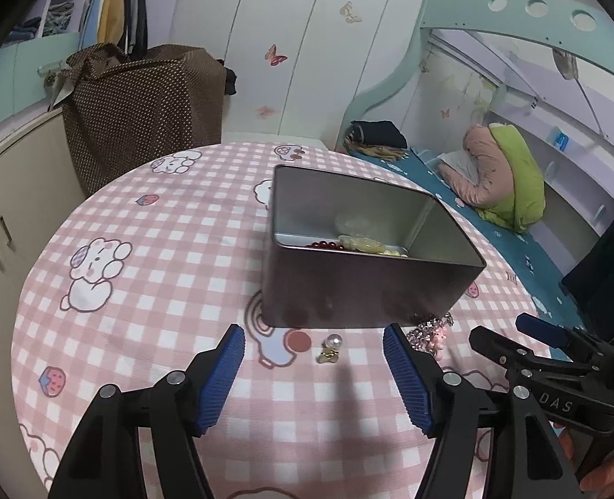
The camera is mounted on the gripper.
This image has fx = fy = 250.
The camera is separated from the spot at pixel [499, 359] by 11.4 cm.
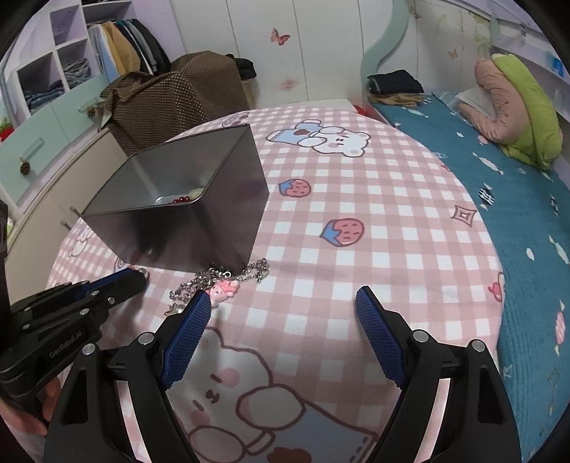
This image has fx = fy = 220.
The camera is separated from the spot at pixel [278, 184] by 21.0 cm.
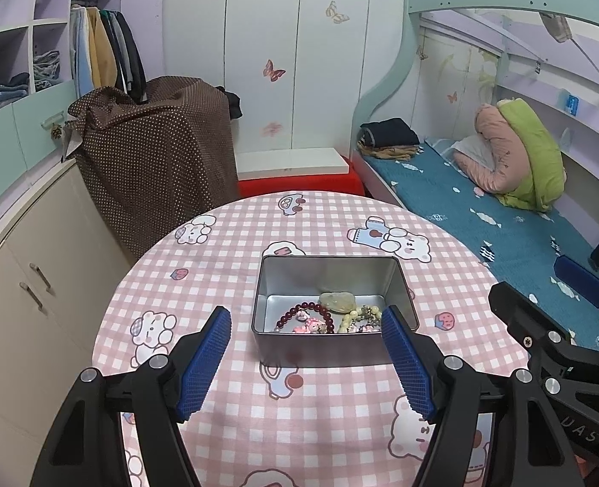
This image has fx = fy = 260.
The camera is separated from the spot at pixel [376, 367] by 24.4 cm.
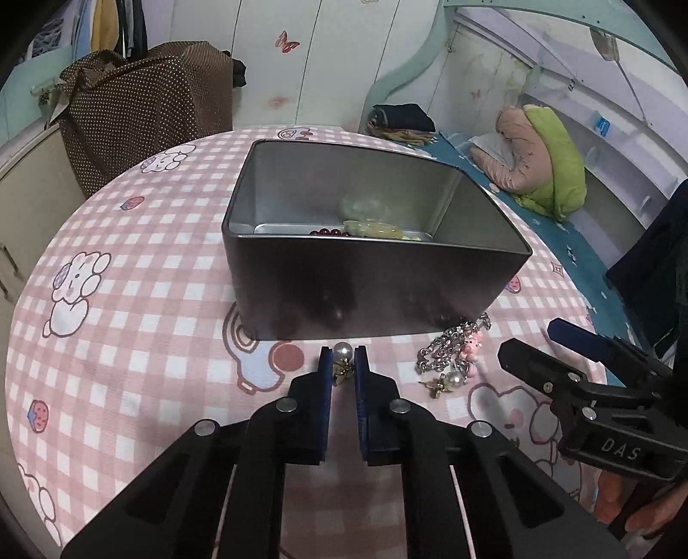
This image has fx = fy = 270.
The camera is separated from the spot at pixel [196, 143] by 27.8 cm.
